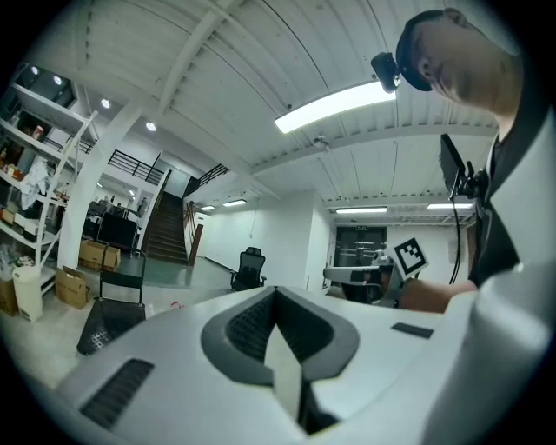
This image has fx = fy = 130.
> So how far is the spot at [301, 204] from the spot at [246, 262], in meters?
1.878m
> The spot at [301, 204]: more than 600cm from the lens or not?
no
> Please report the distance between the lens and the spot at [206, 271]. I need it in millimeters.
3278mm
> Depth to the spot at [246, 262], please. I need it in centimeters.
252.6cm
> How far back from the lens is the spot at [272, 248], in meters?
3.362m
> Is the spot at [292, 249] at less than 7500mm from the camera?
yes
